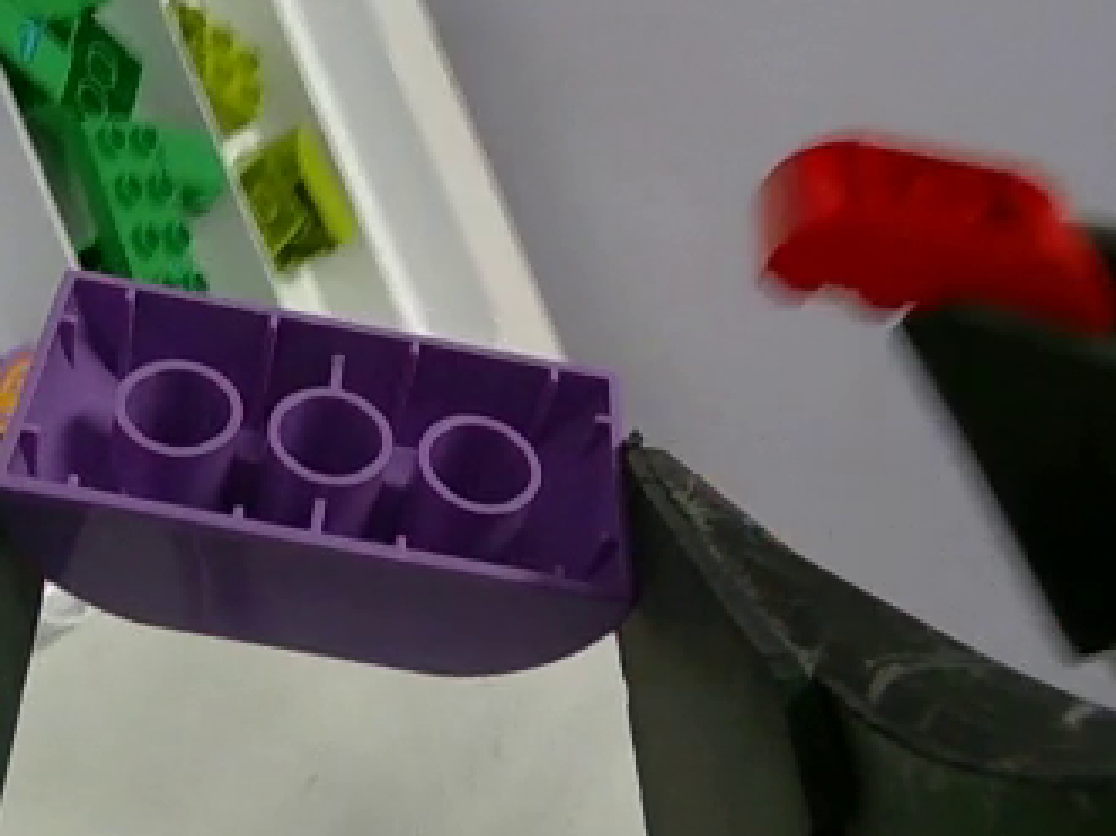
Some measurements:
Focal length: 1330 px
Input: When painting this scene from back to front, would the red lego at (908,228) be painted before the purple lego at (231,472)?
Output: yes
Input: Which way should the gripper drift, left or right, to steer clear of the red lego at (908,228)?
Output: left
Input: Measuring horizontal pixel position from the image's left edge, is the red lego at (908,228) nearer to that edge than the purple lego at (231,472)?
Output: no
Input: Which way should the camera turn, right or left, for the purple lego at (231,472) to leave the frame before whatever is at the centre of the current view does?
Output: right
